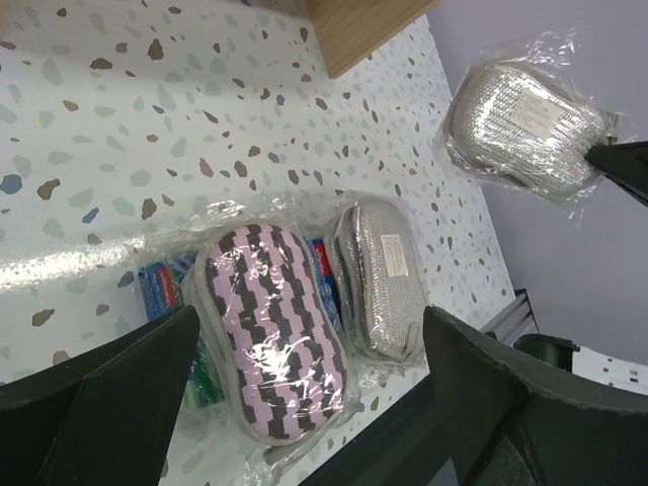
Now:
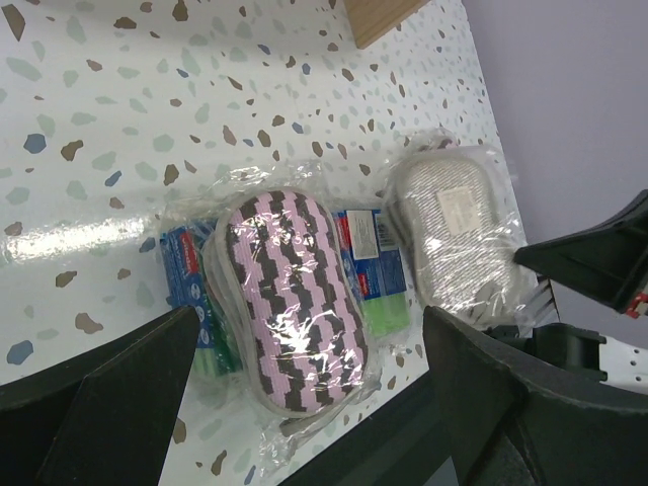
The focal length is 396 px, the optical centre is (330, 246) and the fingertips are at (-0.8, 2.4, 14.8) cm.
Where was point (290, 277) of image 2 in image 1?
[269, 307]
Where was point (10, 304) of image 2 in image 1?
out of view
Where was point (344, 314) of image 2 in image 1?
[322, 340]
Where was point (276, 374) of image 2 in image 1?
[259, 402]
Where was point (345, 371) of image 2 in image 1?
[325, 395]
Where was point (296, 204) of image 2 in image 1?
[272, 236]
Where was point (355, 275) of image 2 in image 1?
[332, 302]
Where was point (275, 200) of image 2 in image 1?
[252, 234]
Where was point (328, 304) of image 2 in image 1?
[306, 331]
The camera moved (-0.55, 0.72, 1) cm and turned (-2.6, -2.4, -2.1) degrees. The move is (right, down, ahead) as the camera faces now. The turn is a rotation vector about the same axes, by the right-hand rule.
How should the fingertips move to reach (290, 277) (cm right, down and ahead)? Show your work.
Match in image 1: (269, 307)
Lens distortion: small
With the camera's turn undone = (269, 307) rotated by (2.6, 2.4, 2.1) degrees = (284, 286)
Parallax in y = 286 − 277 = 9 px, too small to triangulate
Depth by eye ≈ 25.7 cm
Right of the camera = (x − centre x) × depth ÷ focal length = (290 − 330) × 25.7 ÷ 396 = -2.6 cm
Down from the camera = (y − centre y) × depth ÷ focal length = (277 − 246) × 25.7 ÷ 396 = 2.0 cm
Offset = (right, down, depth) − fingertips = (-2.6, 2.0, 25.7) − (-0.8, 2.4, 14.8) = (-1.8, -0.4, 10.9) cm
If I closed now, would that point be between the fingertips? no
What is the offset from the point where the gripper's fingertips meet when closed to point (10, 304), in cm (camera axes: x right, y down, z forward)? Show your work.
Match in image 1: out of view, so can't triangulate
Depth by eye ≈ 25.5 cm
Right of the camera ≈ -20.9 cm
Down from the camera ≈ 3.8 cm
Offset = (right, down, depth) − fingertips = (-20.9, 3.8, 25.5) − (-0.8, 2.4, 14.8) = (-20.1, 1.4, 10.7) cm
If I closed now, would that point be between the fingertips? no
